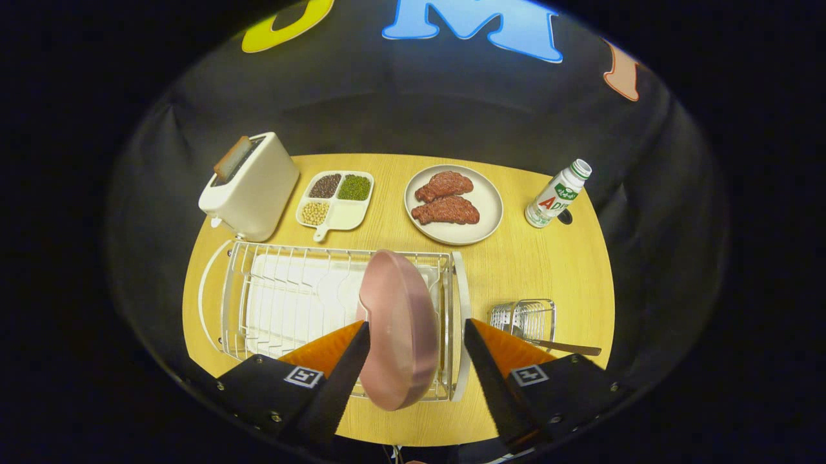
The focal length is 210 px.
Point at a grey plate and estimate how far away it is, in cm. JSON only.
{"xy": [490, 206], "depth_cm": 42.3}
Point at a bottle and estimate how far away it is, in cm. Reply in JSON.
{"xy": [556, 194], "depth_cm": 31.5}
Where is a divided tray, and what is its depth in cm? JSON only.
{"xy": [335, 200], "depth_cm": 40.9}
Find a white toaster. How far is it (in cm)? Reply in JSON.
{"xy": [248, 189], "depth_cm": 27.3}
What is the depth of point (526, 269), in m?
0.373
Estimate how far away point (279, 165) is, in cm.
35.4
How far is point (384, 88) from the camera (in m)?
0.323
